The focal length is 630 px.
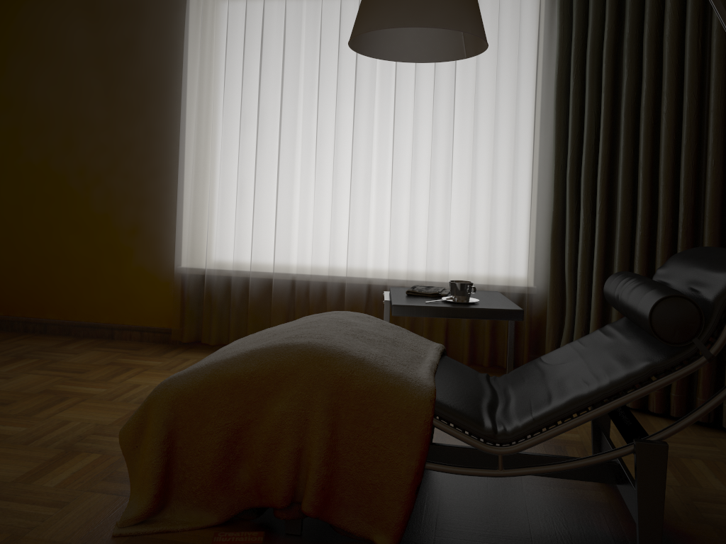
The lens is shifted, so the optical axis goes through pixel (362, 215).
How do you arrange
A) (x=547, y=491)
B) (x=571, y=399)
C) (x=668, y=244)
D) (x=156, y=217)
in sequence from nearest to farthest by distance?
(x=571, y=399) < (x=547, y=491) < (x=668, y=244) < (x=156, y=217)

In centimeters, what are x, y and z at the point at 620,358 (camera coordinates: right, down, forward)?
(70, 39, 171)

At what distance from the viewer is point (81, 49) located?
3913 mm

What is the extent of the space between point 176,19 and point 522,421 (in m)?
3.18

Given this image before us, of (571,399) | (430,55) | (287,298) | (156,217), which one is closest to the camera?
(571,399)

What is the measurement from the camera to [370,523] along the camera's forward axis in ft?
5.31

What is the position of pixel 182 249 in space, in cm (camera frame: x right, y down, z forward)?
(-107, 20, 372)

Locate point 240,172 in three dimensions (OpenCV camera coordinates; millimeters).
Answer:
(-707, -250, 3622)

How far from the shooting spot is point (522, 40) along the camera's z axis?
11.0ft

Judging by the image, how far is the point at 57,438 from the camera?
2288 millimetres

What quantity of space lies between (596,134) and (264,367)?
2111 mm

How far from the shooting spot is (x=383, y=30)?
2194 mm

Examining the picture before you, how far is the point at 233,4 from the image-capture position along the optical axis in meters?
3.65

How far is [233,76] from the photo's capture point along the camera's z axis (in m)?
3.66

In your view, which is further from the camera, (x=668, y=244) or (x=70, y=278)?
(x=70, y=278)

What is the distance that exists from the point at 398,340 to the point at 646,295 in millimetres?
751

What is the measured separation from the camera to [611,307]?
2982 mm

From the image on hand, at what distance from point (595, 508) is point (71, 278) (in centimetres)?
330

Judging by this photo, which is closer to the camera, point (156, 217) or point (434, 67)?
point (434, 67)

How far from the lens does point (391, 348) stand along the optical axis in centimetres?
187

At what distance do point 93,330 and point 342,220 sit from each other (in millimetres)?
1751

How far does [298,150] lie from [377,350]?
2006mm

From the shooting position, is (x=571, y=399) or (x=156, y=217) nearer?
(x=571, y=399)
